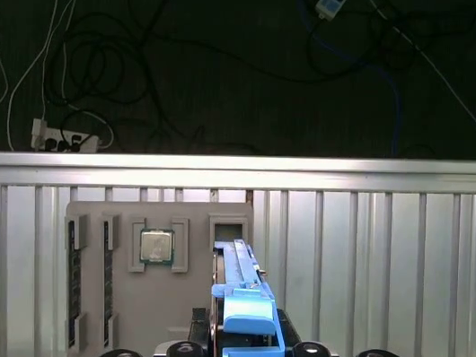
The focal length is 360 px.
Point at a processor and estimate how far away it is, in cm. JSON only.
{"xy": [155, 247], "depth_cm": 38.0}
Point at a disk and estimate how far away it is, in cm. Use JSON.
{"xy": [249, 322], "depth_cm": 12.3}
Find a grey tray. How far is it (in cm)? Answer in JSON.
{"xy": [158, 312], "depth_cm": 39.3}
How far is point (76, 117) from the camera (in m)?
1.226
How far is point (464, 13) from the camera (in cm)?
122.8
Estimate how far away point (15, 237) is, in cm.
39.9
